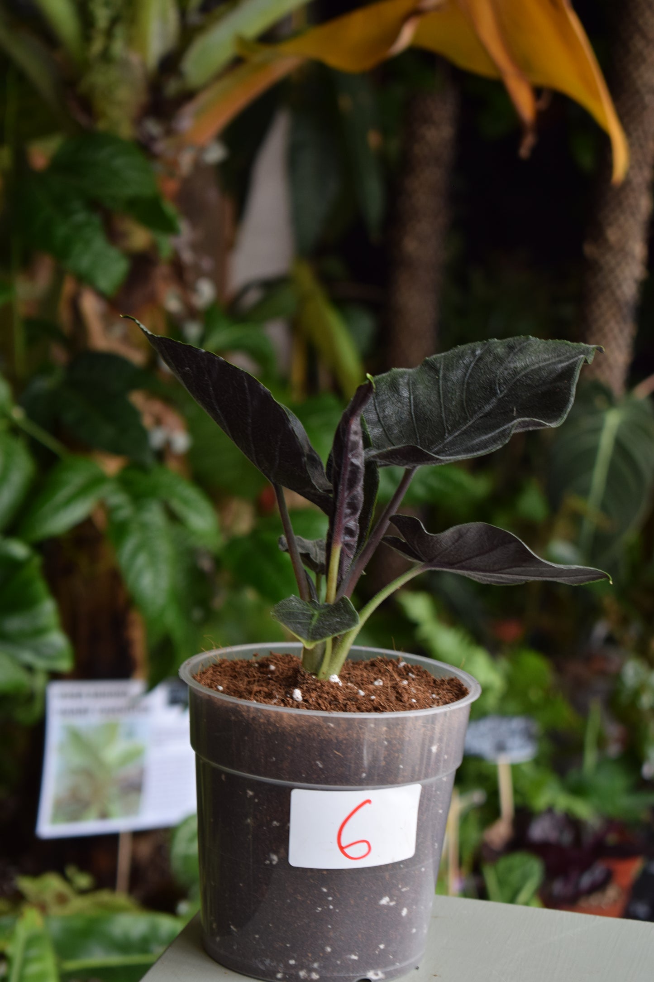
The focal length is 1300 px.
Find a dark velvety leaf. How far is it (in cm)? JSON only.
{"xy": [473, 399], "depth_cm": 50.2}
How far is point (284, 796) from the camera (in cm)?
50.2
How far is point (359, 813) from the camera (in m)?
0.501
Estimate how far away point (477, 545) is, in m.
0.501
